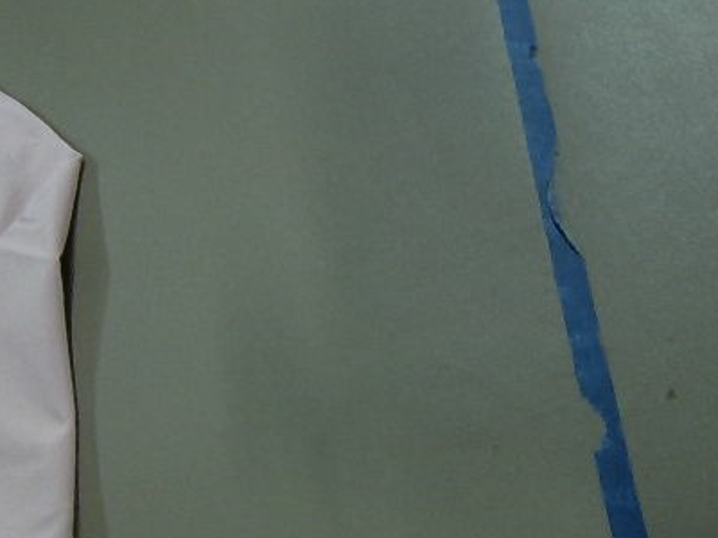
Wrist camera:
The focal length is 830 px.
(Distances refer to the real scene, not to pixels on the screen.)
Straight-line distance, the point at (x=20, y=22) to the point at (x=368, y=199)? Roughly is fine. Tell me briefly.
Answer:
Roughly 7 inches.
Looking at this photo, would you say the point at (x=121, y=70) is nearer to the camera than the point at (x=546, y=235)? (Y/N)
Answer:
N
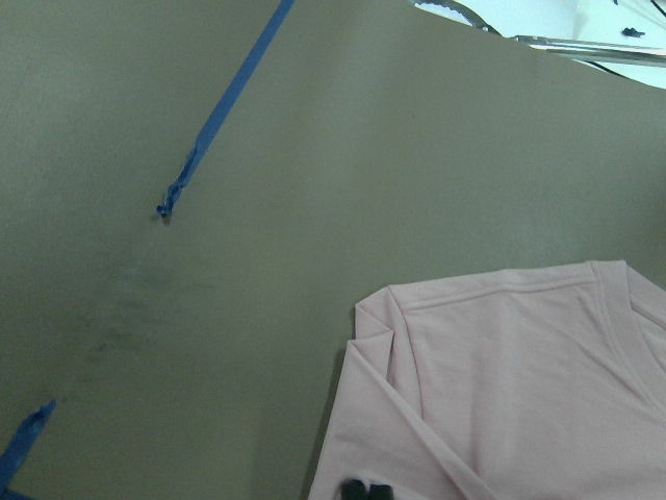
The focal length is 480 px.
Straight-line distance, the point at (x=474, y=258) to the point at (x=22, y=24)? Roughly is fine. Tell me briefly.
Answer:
Roughly 13 inches.
